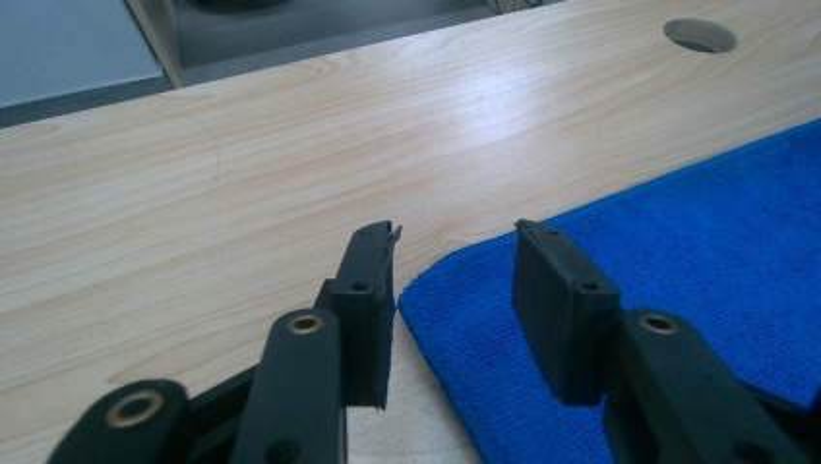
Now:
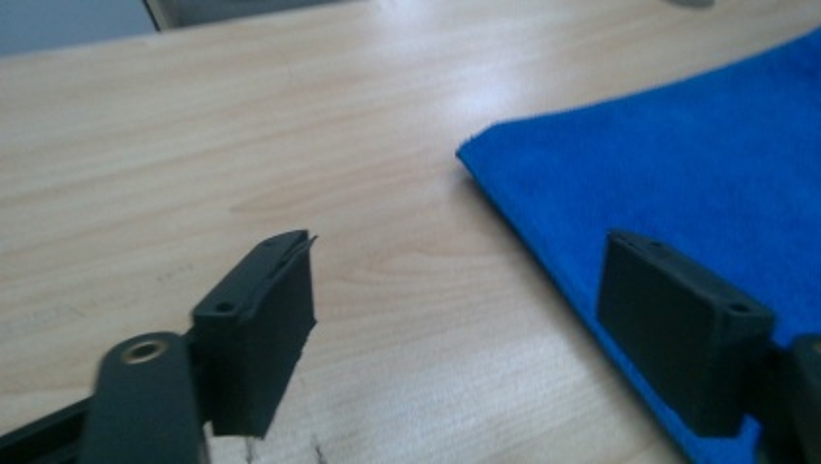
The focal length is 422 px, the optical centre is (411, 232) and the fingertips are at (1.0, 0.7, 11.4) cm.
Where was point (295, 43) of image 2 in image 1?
[232, 121]
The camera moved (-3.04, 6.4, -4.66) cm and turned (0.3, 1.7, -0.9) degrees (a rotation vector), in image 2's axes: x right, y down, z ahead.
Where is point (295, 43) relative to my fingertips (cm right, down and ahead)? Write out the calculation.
In image 1: (232, 121)
Lens distortion: small
With the camera's turn undone = (232, 121) rotated by (-0.3, -1.7, 0.9) degrees = (219, 119)
Disparity in x = 219 − 295 = -76 px
Pixels from centre = 219 − 411 = -192 px
Depth = (focal length × move right − pixels from centre × move ahead) ÷ disparity = (422 × (-3.04) − (-192) × (-4.66)) ÷ (-76) = (-1282.88 − 894.72) ÷ (-76) = -2177.6 ÷ (-76) = 28.7 cm
Right of the camera ≈ -8.0 cm
Down from the camera ≈ -13.0 cm
From the fingertips = (right, down, depth) − fingertips = (-8.0, -13.0, 28.7) − (1.0, 0.7, 11.4) = (-9.0, -13.7, 17.3) cm
Between the fingers? no
